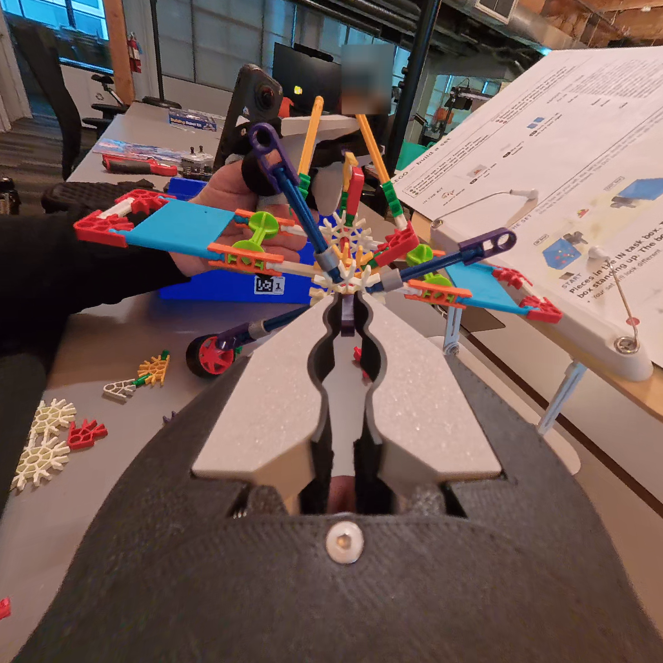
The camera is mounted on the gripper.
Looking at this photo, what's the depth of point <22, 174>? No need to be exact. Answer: ~113 in
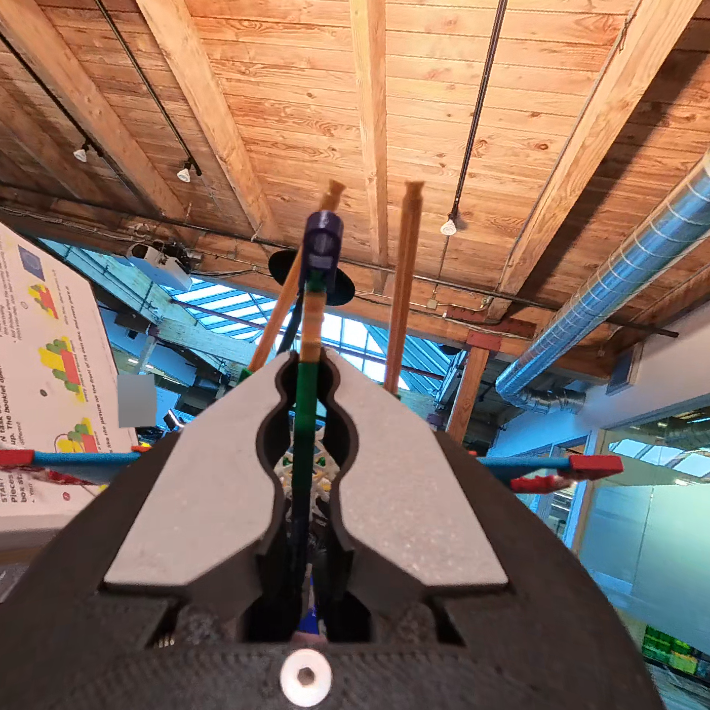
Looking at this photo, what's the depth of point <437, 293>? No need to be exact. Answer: ~187 in
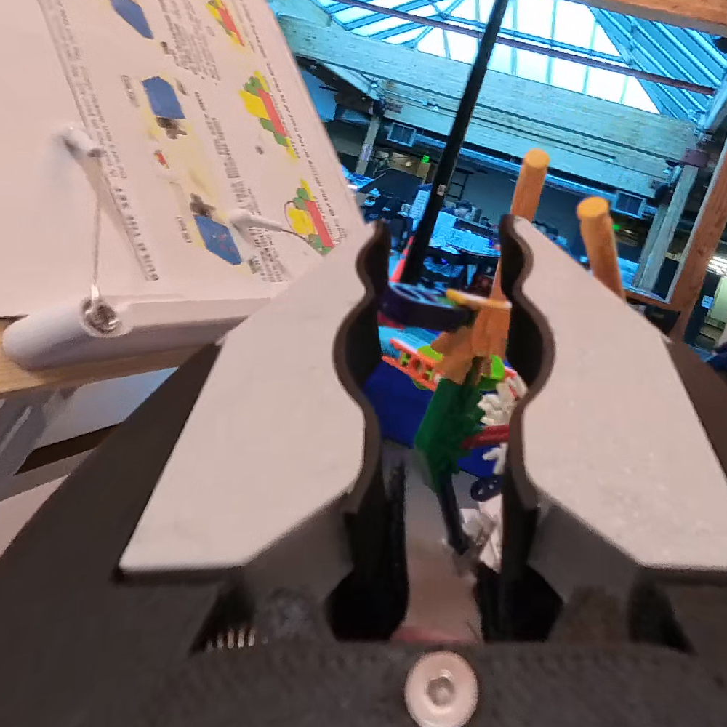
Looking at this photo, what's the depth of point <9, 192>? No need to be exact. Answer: ~8 in
